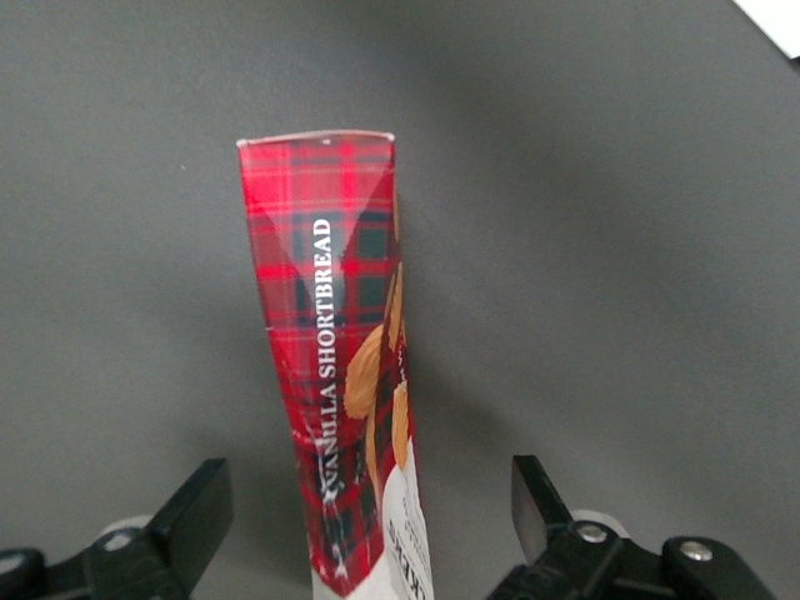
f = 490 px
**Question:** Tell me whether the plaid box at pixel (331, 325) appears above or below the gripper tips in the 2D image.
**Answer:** In the 2D image, the plaid box at pixel (331, 325) is above the gripper tips.

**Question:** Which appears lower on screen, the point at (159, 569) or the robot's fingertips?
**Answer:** In the image, the point at (159, 569) appears lower than the robot's fingertips.

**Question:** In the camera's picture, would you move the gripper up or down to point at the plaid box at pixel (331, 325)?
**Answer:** Up.

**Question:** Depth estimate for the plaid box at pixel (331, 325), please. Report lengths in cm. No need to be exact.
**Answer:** 12cm from the camera.

